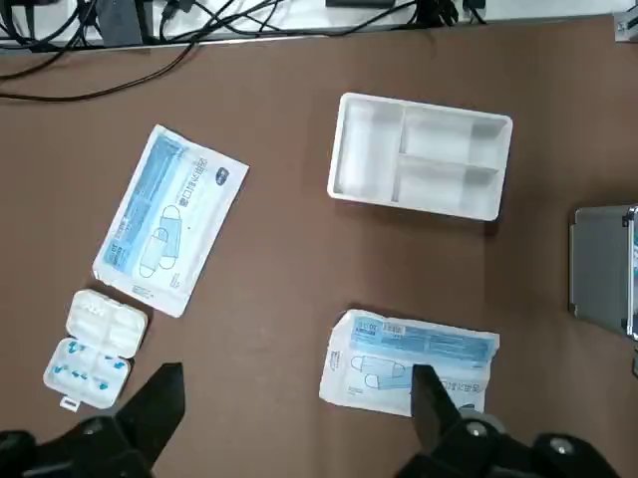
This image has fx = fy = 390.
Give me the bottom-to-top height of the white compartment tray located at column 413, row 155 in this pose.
3 centimetres
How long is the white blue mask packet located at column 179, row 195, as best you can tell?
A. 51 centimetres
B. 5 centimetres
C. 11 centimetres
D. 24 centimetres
D
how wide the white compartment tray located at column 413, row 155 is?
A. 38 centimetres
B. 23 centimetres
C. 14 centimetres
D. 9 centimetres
C
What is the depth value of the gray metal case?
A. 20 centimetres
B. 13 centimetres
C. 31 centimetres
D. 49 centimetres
D
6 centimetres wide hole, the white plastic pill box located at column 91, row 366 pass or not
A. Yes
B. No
B
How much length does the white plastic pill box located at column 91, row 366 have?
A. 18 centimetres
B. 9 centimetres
A
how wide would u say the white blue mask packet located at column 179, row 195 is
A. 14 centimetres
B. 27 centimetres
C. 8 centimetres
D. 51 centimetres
A
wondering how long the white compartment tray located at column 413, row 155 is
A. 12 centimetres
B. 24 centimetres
B
